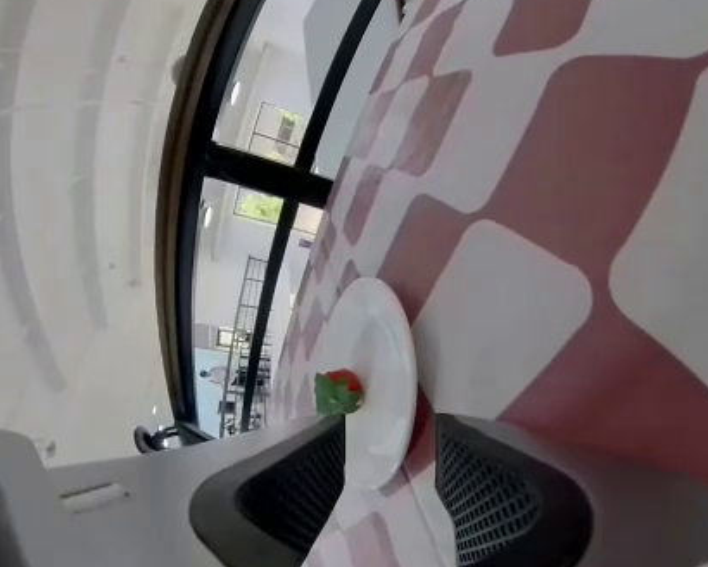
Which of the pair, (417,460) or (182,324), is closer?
(417,460)

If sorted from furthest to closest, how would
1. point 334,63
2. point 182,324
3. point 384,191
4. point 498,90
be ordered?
1. point 182,324
2. point 334,63
3. point 384,191
4. point 498,90

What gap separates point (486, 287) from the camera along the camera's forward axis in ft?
0.345

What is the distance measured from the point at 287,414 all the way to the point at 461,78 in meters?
0.499

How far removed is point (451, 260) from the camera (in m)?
0.129

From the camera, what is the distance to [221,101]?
0.352 m

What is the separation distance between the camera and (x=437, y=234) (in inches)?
5.63

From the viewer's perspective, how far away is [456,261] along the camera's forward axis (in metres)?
0.125

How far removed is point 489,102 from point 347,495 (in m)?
0.299

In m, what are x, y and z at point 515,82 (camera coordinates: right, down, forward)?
(0.079, -0.103, 0.098)

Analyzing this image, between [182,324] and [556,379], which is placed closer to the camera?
[556,379]

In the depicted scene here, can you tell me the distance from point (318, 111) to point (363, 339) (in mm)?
396

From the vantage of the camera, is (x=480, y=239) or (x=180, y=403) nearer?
(x=480, y=239)

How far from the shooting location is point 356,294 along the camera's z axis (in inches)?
8.21

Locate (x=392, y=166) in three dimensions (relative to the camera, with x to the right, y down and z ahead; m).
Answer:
(0.032, -0.101, 0.213)

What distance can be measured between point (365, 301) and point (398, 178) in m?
0.102

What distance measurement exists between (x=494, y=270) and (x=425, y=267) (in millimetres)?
50

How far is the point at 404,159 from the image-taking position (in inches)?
7.66

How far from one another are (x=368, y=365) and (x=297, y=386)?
24.3 centimetres

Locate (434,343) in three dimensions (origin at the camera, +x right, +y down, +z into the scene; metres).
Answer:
(0.042, 0.032, 0.131)

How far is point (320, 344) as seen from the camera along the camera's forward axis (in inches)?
12.19

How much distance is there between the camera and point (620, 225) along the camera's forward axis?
2.18 inches

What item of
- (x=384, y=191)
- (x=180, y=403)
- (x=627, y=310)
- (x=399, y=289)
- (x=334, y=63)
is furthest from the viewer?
(x=180, y=403)
